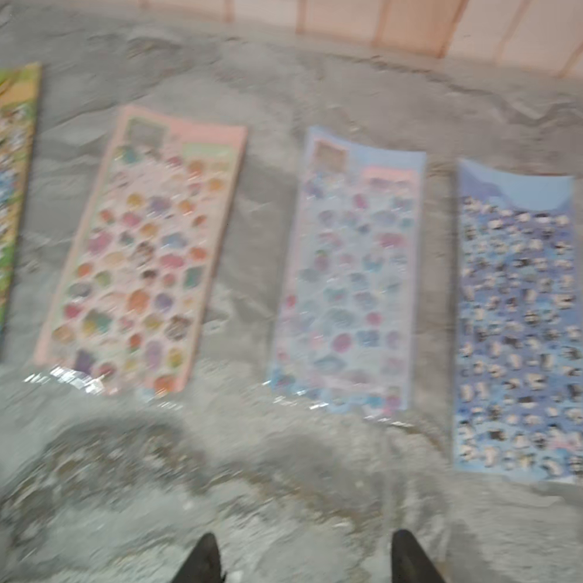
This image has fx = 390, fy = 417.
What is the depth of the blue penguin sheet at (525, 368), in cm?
28.6
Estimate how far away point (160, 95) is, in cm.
31.1
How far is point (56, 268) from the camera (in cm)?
26.5
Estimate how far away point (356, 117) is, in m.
0.326
